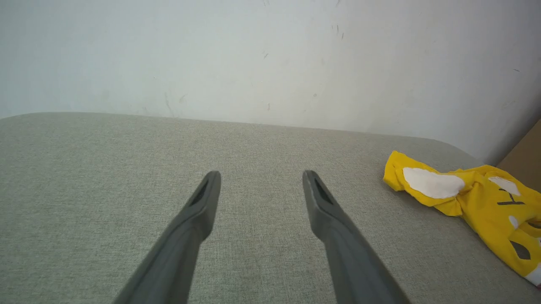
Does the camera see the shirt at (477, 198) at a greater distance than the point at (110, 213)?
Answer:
Yes.
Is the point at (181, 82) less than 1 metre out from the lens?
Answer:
Yes.
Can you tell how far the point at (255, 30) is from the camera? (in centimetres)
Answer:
Approximately 47.7 centimetres.
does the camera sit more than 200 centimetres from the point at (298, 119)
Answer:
No.
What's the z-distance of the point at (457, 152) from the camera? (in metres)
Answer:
Approximately 0.516 metres.
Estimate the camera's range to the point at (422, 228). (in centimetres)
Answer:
Approximately 25.3 centimetres.
